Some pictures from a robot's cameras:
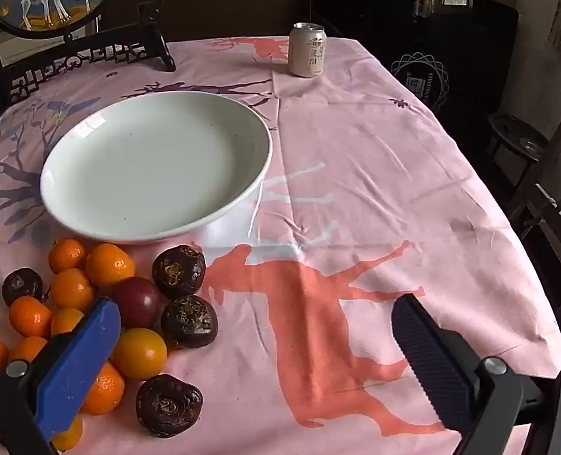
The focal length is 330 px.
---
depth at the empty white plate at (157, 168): 33.0 centimetres.
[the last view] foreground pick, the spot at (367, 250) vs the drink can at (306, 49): The spot at (367, 250).
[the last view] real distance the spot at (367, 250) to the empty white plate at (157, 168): 23.1 centimetres.
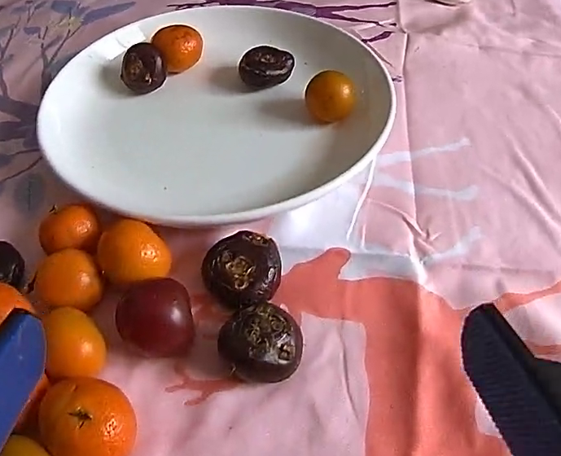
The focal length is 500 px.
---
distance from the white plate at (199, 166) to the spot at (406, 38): 23.7 centimetres.
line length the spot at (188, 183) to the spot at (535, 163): 24.0 centimetres.
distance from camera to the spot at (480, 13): 48.1 centimetres.
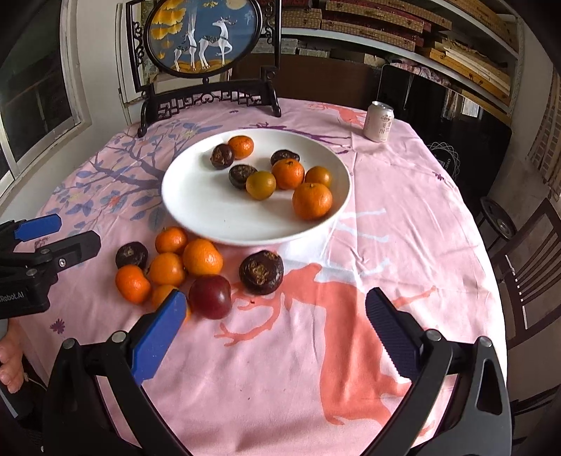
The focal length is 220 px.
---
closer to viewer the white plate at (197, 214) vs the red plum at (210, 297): The red plum.
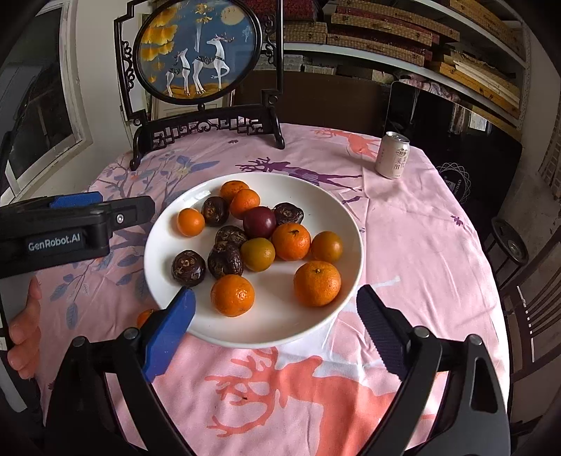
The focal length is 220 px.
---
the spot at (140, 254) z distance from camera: 25.1 centimetres.
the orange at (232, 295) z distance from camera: 17.1 centimetres.
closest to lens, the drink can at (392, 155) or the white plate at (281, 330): The white plate.
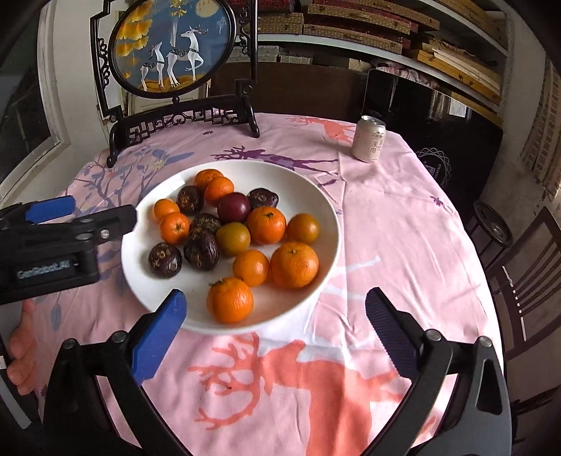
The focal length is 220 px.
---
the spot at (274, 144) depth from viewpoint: 43.4 centimetres.
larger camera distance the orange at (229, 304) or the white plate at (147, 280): The white plate.
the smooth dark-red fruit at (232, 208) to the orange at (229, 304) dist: 10.9 centimetres.
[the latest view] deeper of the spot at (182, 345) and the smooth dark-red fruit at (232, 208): The smooth dark-red fruit at (232, 208).
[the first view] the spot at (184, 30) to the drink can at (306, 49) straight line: 82.3 centimetres.
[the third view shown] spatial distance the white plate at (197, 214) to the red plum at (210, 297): 12.1 centimetres.
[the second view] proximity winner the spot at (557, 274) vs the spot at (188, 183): The spot at (557, 274).
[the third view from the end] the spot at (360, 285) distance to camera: 20.2 centimetres.
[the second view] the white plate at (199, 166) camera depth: 32.2 centimetres.
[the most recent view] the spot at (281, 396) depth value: 14.0 centimetres.
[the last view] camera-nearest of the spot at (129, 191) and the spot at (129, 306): The spot at (129, 306).
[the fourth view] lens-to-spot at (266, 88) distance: 99.7 centimetres.
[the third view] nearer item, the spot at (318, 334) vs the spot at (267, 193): The spot at (318, 334).
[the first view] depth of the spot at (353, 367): 20.8 centimetres.
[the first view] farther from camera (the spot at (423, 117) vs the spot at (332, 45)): The spot at (332, 45).
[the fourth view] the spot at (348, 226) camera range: 25.4 centimetres.
